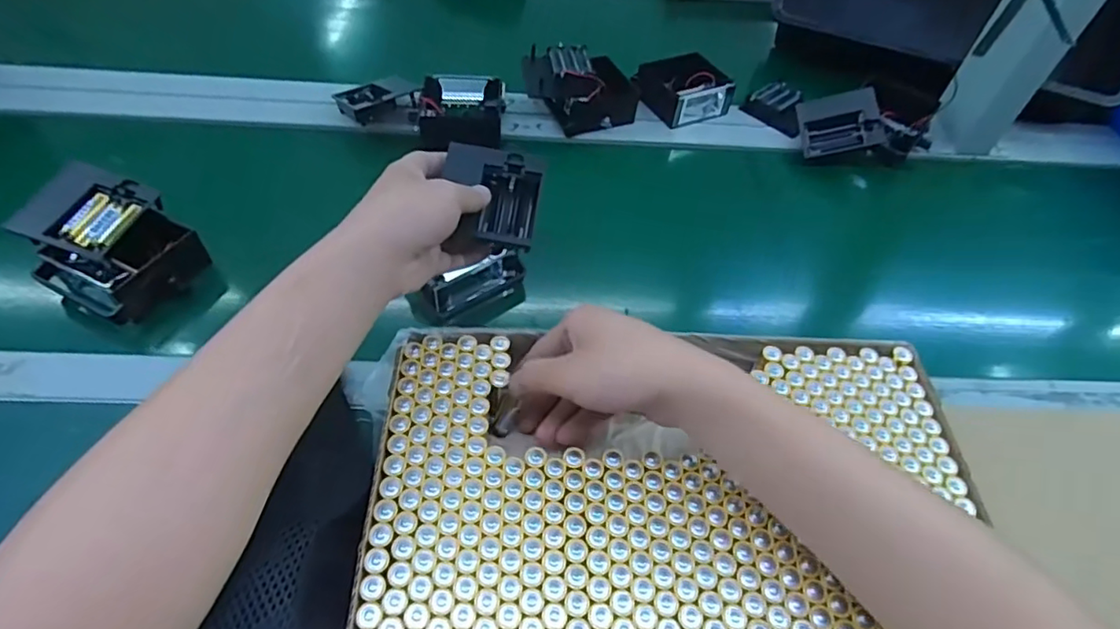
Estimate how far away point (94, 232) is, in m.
0.454
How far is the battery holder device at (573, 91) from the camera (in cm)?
67.3
